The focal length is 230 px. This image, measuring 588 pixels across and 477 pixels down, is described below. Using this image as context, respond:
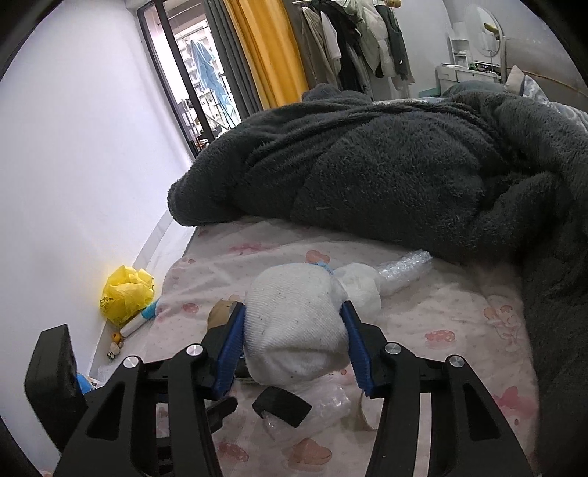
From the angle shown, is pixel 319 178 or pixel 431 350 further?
pixel 319 178

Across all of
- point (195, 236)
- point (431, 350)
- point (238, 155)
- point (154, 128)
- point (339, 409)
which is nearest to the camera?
point (339, 409)

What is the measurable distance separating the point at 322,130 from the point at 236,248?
21.2cm

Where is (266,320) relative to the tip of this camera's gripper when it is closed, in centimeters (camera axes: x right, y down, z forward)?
(-1.5, -0.1, -2.2)

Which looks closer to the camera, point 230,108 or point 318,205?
point 318,205

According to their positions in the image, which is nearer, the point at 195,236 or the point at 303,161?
the point at 303,161

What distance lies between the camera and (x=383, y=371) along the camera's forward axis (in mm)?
67

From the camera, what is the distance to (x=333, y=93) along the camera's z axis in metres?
0.595

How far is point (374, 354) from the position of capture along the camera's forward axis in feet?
0.247

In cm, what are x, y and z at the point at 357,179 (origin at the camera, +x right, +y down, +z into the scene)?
(7.2, -7.8, 24.3)

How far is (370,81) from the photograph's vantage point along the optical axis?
1.529 m

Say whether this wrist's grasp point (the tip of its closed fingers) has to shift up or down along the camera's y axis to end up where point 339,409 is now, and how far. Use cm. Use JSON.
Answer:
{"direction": "down", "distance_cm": 7.8}

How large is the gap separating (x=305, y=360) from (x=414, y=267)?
156 millimetres

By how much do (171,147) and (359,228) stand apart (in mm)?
2098

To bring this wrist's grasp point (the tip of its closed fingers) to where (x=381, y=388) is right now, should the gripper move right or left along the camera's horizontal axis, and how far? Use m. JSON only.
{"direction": "right", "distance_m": 0.028}

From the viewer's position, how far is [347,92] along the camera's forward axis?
61.9 centimetres

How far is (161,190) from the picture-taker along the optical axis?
152.6 cm

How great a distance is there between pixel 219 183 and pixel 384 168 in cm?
24.8

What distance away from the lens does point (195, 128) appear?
2.014 meters

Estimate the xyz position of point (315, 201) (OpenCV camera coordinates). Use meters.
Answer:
(0.027, -0.061, 0.289)

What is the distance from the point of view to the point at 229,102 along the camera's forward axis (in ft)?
8.357

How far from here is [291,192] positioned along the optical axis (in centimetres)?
31.3

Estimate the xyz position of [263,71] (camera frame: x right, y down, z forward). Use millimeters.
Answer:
(-245, -1389, 1367)

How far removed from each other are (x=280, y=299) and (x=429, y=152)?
0.224m

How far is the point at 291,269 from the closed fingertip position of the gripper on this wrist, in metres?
0.025

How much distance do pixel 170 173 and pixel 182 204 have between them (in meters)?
1.687

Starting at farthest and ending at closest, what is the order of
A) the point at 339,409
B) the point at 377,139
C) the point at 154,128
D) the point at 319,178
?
the point at 154,128, the point at 319,178, the point at 377,139, the point at 339,409
